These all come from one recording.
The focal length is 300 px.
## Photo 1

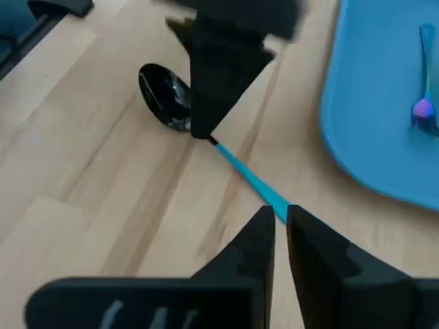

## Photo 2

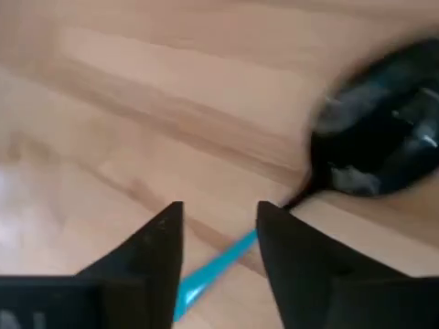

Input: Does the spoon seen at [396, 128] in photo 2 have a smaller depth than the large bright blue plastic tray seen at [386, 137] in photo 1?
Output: Yep
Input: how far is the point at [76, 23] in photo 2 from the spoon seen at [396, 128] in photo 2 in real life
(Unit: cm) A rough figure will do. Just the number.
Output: 20
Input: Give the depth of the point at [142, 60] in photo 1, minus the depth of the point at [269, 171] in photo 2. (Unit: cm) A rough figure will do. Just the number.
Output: 15
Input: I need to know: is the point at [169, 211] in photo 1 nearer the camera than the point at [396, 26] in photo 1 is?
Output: Yep
